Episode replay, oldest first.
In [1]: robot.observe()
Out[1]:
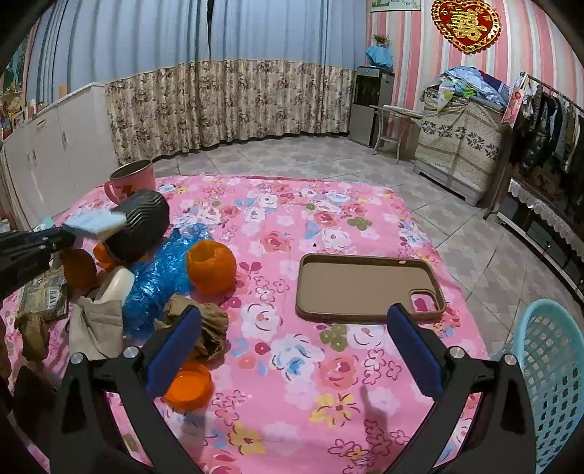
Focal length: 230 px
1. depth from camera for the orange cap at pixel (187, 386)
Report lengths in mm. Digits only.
115
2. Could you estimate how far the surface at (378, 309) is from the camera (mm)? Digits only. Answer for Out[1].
185
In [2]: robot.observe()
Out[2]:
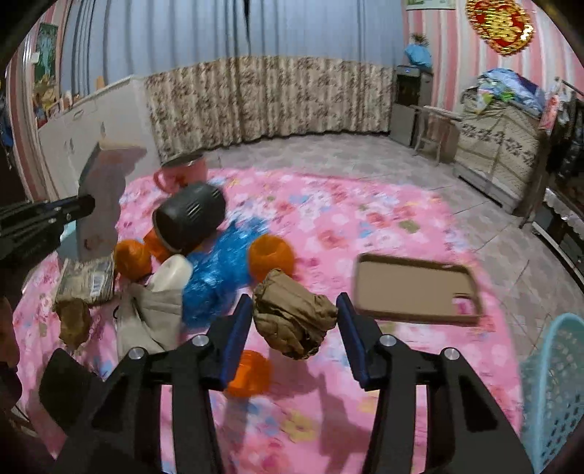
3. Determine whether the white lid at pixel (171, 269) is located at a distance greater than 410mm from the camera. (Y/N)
N
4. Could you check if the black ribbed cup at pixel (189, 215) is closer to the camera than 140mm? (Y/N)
N
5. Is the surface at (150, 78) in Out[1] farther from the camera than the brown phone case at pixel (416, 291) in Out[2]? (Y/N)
Y
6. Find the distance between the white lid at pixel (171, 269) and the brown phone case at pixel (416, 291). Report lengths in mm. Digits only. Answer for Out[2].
234
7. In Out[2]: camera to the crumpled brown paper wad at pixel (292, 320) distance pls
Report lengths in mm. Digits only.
108
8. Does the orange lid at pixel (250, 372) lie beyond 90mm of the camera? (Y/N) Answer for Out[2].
Y
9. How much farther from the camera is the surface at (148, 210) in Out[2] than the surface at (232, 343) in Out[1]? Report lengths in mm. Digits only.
178
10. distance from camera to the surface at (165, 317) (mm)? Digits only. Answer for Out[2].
152
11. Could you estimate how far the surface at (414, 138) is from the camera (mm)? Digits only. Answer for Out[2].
2165
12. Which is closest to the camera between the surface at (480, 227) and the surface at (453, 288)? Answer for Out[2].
surface at (453, 288)
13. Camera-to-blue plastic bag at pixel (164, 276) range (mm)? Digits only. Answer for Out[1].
174
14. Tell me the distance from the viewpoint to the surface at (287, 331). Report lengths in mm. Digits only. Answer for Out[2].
106
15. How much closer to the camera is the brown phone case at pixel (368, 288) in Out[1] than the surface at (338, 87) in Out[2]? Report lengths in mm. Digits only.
1879
